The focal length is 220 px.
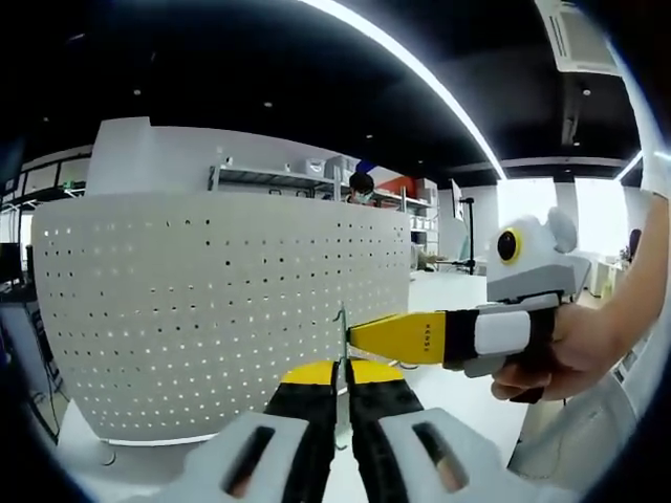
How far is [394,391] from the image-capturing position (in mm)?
70

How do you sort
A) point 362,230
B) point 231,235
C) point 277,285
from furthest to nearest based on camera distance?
point 362,230 > point 277,285 > point 231,235

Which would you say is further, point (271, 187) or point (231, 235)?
point (271, 187)

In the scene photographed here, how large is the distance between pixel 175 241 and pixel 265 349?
194mm

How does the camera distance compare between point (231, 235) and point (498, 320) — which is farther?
point (231, 235)

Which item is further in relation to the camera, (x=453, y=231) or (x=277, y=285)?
(x=453, y=231)

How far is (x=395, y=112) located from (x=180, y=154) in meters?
2.85

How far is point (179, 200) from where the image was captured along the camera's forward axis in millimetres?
209

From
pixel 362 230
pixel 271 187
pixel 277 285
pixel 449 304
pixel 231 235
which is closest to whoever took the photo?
pixel 231 235

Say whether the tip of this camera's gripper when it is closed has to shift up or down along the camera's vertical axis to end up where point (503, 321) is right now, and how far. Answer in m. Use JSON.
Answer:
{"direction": "up", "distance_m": 0.018}

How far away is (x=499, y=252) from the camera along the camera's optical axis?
0.14 m

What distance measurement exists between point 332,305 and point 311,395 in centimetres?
29.7

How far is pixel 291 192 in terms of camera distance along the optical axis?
9.961ft

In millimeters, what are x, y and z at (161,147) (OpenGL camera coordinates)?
(-2130, 1316, -1788)

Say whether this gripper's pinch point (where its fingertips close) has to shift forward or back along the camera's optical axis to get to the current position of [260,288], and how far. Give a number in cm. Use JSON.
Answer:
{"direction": "forward", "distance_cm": 16.1}

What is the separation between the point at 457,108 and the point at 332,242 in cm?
266.1

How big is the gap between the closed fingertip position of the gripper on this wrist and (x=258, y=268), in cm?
19.2

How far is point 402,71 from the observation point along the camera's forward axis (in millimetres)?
1699

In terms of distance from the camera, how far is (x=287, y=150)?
113.83 inches

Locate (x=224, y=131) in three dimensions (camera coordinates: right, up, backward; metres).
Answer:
(-1.487, 1.632, -2.290)

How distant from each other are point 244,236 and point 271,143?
3022 millimetres

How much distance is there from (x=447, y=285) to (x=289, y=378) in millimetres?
1544

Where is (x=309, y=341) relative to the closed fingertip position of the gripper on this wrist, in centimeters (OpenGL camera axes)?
(-4.4, -8.7, -21.6)

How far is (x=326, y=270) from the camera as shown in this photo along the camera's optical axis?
35.5cm

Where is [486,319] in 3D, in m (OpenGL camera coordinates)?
(0.074, -0.031, -0.089)

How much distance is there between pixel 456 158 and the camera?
3926 millimetres

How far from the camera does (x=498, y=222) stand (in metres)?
4.43
